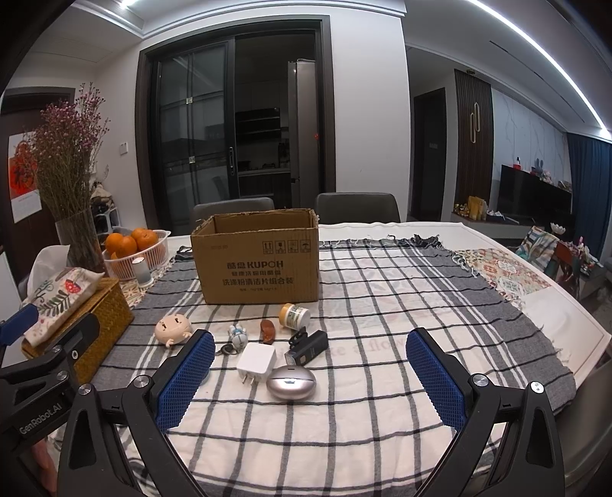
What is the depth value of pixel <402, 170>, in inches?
63.6in

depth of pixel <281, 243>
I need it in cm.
39.2cm

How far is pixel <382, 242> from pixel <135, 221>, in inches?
77.1in

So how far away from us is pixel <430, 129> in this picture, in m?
2.740m

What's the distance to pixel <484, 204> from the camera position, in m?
2.200m

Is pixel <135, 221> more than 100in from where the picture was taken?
No

